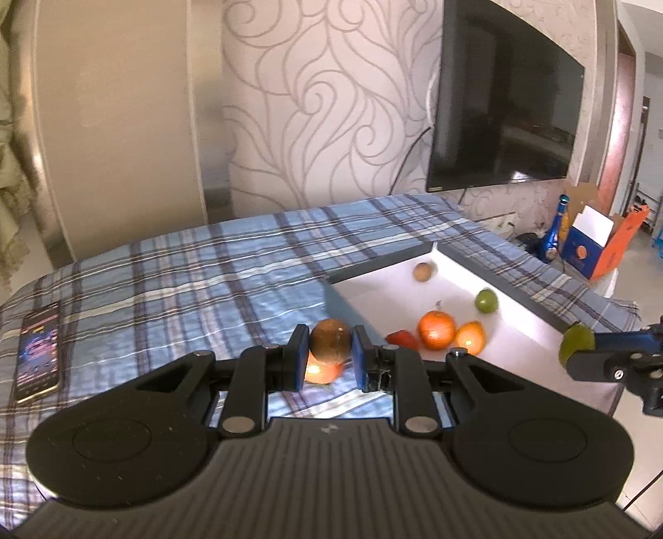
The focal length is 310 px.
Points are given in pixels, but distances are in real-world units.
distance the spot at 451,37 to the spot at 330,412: 0.722 metres
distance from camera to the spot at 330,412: 0.234 metres
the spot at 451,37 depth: 0.509 metres
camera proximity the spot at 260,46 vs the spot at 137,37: The spot at 137,37
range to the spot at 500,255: 0.450 metres
